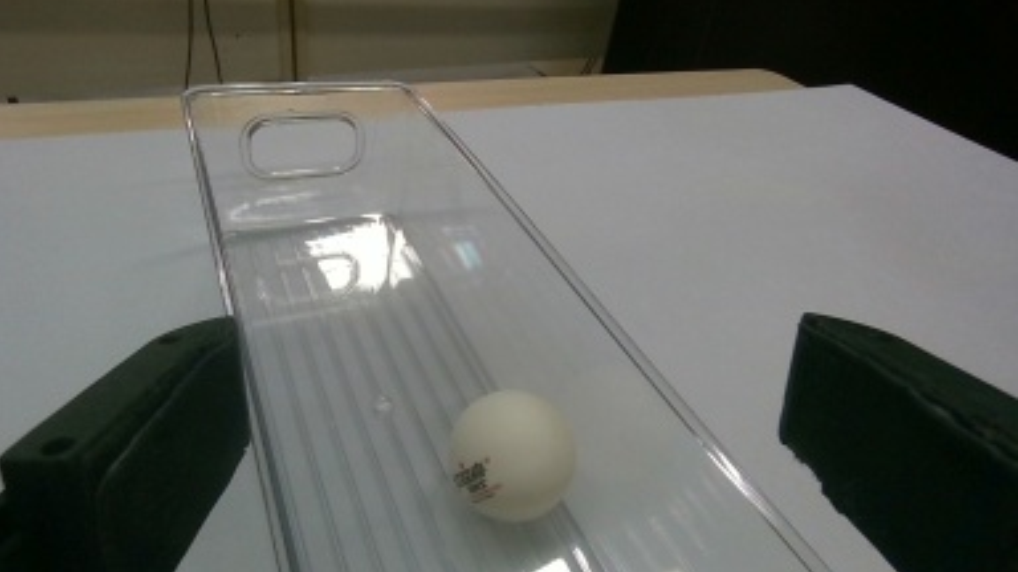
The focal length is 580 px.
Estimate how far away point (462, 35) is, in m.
1.572
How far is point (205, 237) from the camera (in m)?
0.276
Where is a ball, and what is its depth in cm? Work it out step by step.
Position in the image: (510, 454)
Endpoints: (514, 390), (514, 520)
Size in pixels = 520 - 390 = 130 px
True size ≈ 3.8 cm
Distance = focal length × true size / size in pixels = 580 × 3.8 / 130 = 17.0 cm
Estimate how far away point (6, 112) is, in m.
0.373
